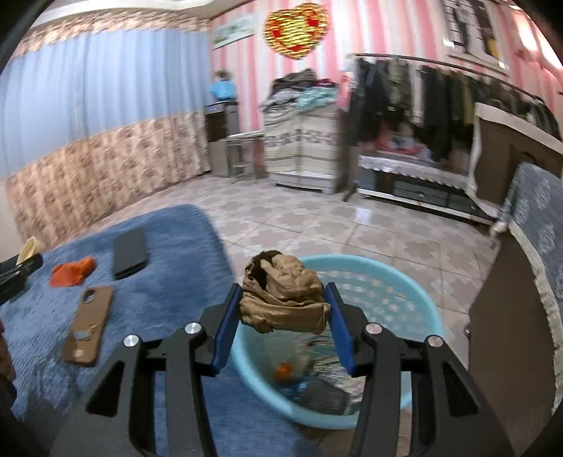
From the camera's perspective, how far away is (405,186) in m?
1.652

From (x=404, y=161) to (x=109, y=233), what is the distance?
201.2cm

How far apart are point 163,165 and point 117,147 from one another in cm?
71.5

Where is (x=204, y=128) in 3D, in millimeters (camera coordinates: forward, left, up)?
(2726, 1127, 1471)

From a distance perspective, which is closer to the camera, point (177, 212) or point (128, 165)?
point (177, 212)

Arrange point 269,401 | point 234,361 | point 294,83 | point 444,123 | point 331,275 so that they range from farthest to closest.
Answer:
point 294,83, point 444,123, point 331,275, point 234,361, point 269,401

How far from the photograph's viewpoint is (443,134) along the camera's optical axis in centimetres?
116.9

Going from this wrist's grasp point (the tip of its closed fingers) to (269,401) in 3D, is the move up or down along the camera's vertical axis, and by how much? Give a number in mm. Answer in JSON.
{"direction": "down", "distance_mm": 108}

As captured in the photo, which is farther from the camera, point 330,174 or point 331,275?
point 330,174

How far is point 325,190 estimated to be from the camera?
201.5cm

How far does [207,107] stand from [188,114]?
0.909 feet

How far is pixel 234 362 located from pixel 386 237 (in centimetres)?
135.2

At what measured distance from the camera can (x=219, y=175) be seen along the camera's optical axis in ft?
9.461

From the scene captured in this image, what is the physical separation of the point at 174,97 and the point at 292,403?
3.136 meters

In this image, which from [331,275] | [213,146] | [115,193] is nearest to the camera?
[331,275]

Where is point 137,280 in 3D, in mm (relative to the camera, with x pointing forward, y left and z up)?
(292, 238, -81)

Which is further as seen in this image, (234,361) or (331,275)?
(331,275)

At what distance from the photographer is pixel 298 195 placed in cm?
203.4

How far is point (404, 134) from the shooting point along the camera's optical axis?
1.718 m

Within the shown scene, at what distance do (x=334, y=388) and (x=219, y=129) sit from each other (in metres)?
2.979

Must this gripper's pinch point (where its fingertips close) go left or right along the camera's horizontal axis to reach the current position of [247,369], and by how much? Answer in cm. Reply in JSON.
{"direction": "left", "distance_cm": 3.4}

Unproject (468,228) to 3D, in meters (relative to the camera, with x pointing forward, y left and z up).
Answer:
(1.339, -1.578, 0.021)

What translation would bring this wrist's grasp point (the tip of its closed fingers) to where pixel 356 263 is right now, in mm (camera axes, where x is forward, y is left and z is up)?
(189, -113, -14)

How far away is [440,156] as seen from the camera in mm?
1277

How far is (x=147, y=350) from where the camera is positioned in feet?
0.198

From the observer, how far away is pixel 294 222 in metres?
1.561

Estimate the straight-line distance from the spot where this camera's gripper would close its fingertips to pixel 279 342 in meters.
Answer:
0.278
